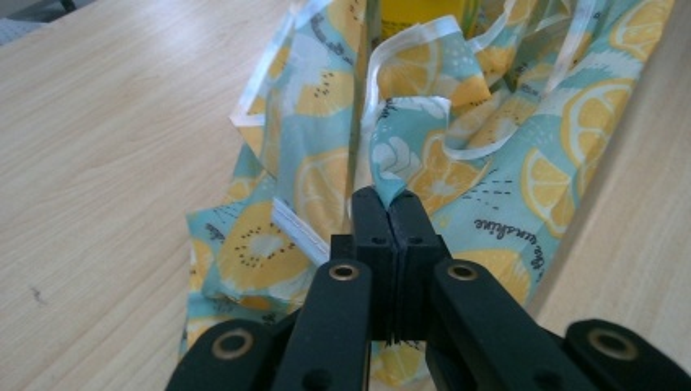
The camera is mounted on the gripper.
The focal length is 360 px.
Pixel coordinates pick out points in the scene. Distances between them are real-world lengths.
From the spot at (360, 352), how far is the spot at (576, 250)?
approx 16.9 cm
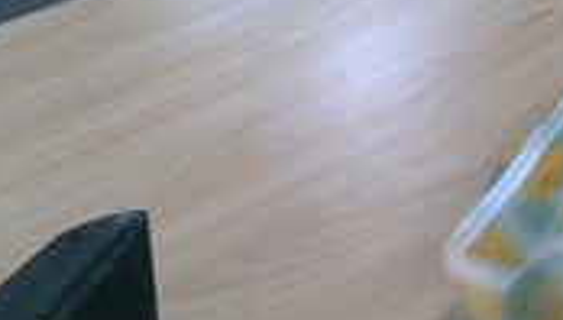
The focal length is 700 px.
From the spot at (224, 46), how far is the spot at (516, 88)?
approx 15.6 cm
